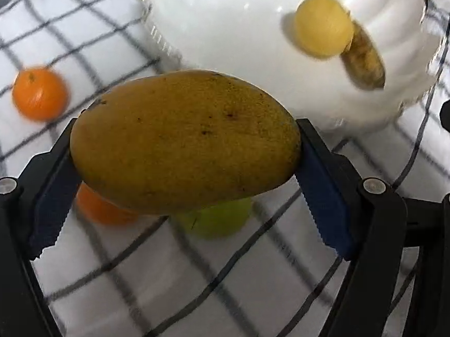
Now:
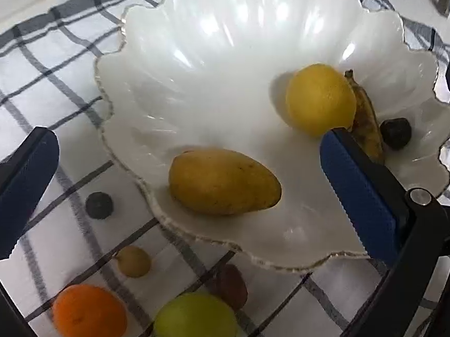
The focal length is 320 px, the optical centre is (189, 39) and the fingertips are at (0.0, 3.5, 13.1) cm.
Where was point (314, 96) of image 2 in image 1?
[318, 16]
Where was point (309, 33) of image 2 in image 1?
out of view
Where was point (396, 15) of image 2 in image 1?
out of view
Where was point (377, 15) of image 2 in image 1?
out of view
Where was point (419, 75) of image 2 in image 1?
[410, 15]
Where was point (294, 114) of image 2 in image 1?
[301, 31]
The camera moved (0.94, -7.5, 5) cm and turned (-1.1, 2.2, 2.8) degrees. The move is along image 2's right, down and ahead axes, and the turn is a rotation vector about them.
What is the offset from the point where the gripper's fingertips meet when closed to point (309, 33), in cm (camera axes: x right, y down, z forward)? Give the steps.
Match in image 1: out of view, so can't triangulate
Depth by eye: about 32.1 cm
Right of the camera: about 12.7 cm
Down from the camera: about -0.6 cm
From the fingertips = (right, down, depth) - fingertips = (12.7, -0.6, 32.1) - (0.0, 3.5, 13.1) = (12.7, -4.1, 19.0) cm
Would the fingertips close on that exact spot? no
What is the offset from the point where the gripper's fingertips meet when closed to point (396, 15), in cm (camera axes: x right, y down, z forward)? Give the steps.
Match in image 1: out of view, so can't triangulate
Depth by eye: about 26.9 cm
Right of the camera: about 20.6 cm
Down from the camera: about -2.3 cm
From the fingertips = (right, down, depth) - fingertips = (20.6, -2.3, 26.9) - (0.0, 3.5, 13.1) = (20.6, -5.8, 13.8) cm
Would the fingertips close on that exact spot? no
